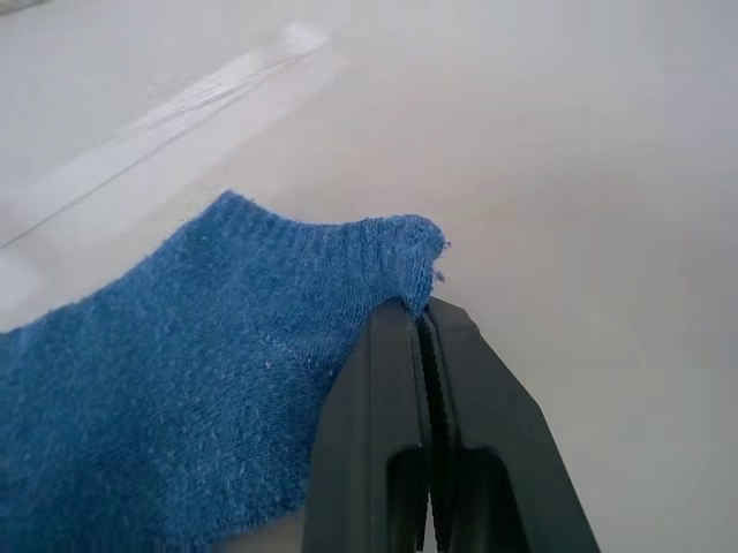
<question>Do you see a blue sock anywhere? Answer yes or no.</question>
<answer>yes</answer>
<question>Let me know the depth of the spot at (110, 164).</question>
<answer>18.8 centimetres.</answer>
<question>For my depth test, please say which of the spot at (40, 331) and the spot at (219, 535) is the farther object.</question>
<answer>The spot at (40, 331) is the more distant one.</answer>
